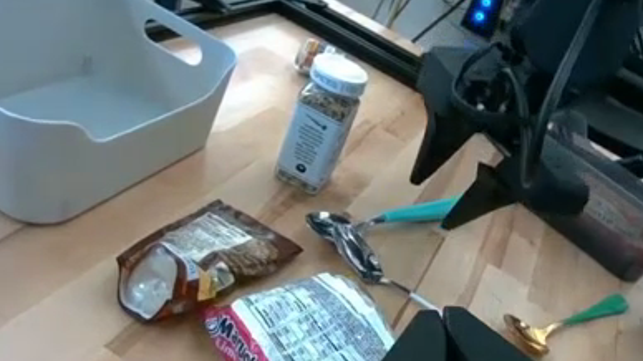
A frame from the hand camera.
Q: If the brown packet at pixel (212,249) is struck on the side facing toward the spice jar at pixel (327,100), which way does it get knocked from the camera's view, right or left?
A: Left
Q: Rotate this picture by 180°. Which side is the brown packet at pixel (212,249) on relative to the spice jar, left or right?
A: Right
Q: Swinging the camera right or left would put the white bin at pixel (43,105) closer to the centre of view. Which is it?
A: Left
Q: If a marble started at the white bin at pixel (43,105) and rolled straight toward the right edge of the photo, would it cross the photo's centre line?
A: Yes
